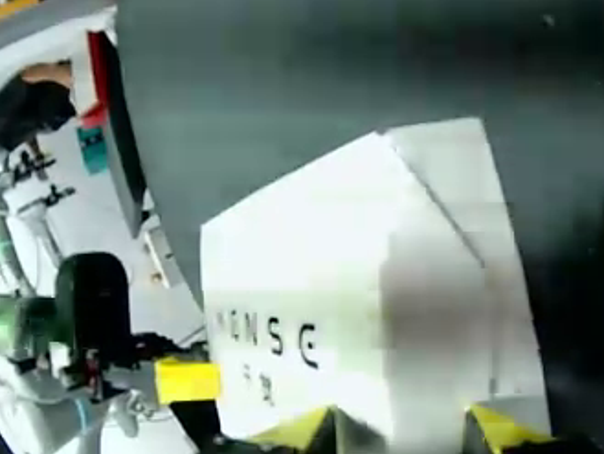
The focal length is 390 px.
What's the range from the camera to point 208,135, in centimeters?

32.7 centimeters

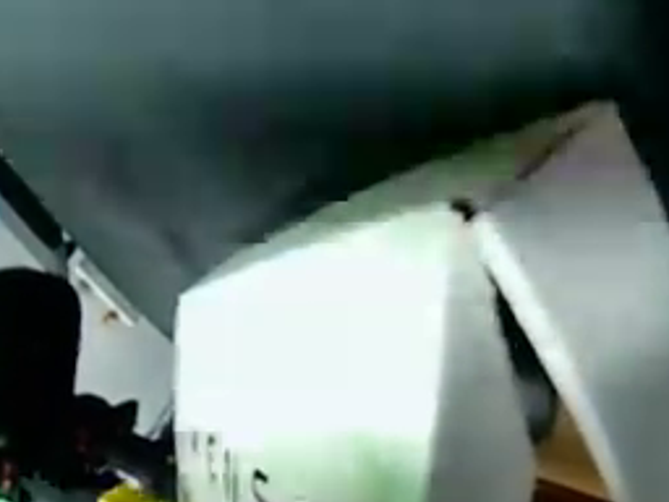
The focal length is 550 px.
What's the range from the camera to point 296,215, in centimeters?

19.7 centimeters

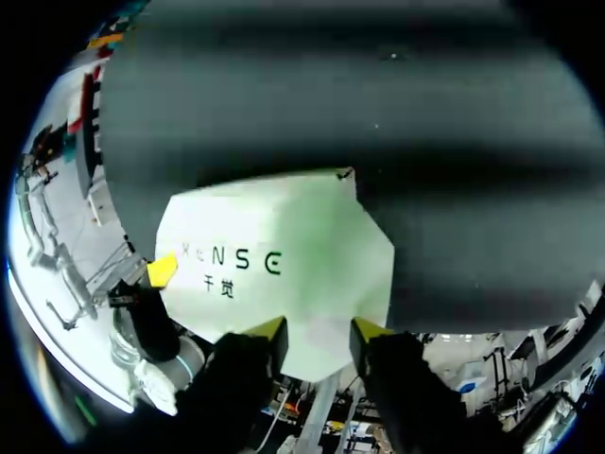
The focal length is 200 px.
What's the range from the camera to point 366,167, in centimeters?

14.2 centimeters

